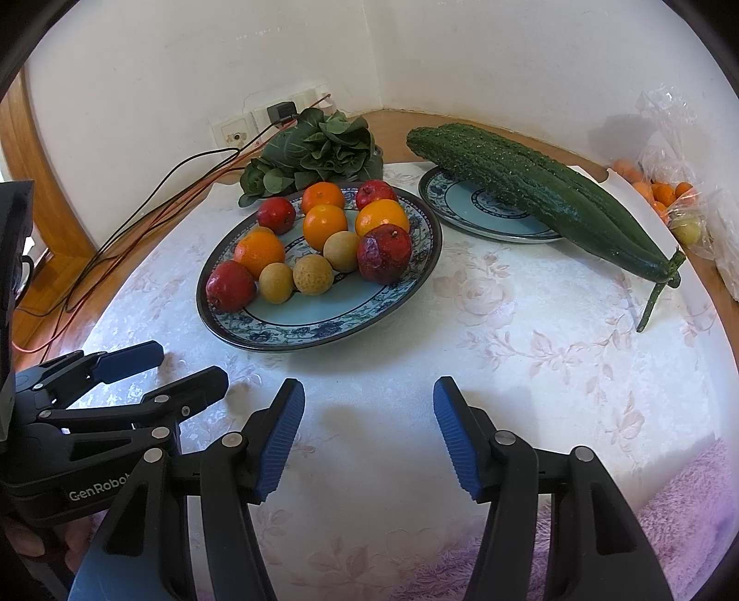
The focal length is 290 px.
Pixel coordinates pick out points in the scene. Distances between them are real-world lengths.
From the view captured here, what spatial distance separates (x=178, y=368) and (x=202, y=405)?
0.221 feet

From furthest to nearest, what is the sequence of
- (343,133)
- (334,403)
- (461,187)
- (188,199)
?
(188,199) → (461,187) → (343,133) → (334,403)

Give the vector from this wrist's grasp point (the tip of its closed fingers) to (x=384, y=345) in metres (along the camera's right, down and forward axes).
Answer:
(0.006, -0.018, 0.018)

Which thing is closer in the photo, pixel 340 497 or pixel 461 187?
pixel 340 497

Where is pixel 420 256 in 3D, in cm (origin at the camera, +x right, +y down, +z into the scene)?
(3.0, -3.3, 17.1)

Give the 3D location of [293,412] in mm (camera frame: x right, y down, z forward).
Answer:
(-30, 39, 102)

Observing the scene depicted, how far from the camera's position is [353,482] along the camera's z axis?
10.4cm

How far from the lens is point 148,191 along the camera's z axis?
1.299ft

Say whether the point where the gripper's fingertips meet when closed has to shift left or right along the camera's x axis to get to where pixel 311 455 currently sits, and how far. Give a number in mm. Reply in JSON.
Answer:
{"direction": "left", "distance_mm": 27}

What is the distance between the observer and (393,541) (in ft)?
0.279

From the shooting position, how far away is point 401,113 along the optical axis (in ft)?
1.756

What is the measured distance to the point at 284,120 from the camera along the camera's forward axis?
425 mm

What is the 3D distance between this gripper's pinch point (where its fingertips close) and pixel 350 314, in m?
0.045

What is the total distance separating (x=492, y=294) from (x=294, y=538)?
6.44 inches

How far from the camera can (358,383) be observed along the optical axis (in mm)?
135

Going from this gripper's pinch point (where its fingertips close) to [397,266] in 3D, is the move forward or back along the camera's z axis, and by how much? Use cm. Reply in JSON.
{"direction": "forward", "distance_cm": 2.1}

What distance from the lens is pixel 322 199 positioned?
0.205 meters

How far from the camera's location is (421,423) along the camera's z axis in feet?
0.385

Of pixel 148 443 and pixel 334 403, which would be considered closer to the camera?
pixel 148 443

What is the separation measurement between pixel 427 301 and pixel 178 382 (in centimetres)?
14.0

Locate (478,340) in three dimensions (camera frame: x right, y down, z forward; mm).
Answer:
(56, 15, 140)

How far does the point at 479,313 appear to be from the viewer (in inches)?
5.91

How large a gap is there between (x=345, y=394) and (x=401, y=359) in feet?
0.107

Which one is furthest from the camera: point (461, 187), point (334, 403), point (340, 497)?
point (461, 187)

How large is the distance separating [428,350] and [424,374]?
0.014 meters

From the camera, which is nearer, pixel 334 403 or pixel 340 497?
pixel 340 497
